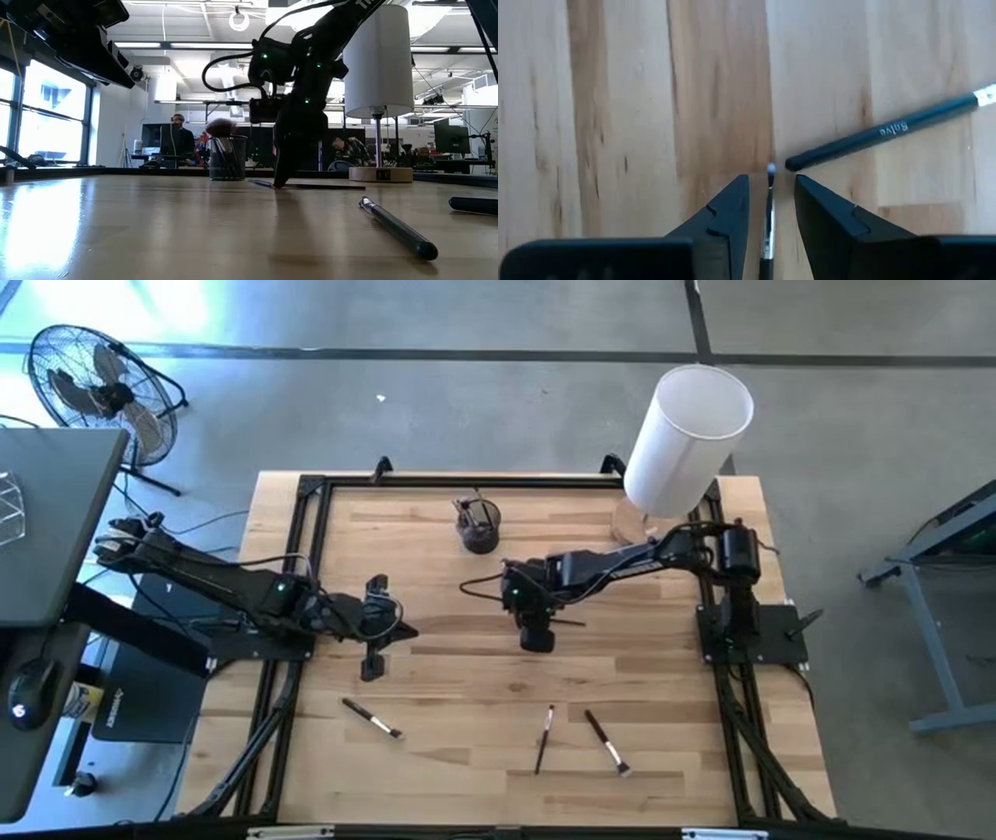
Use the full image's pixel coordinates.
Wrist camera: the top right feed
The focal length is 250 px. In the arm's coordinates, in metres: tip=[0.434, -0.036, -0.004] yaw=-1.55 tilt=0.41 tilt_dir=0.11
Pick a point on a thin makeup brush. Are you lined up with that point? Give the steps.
Thin makeup brush: pixel (768, 218)
Spot straight below the gripper: (777, 184)
Gap right in the picture: about -0.003 m
Gap up in the picture: about -0.014 m
Picture right, in the arm's axes = (cos(yaw), sin(yaw)) = (cos(-1.55), sin(-1.55)) = (0.021, -1.000)
Picture up, in the arm's axes = (-sin(yaw), cos(yaw)) = (1.000, 0.021)
Move = gap right * picture right + gap up * picture up = -0.003 * (0.021, -1.000) + (-0.014) * (1.000, 0.021) = (-0.014, 0.003) m
New position = tip + move = (0.434, -0.036) + (-0.014, 0.003) = (0.420, -0.033) m
Length of the move = sqrt((-0.014)^2 + 0.003^2) = 0.014 m
Lined up (within 0.02 m)? 0.014 < 0.02, so yes
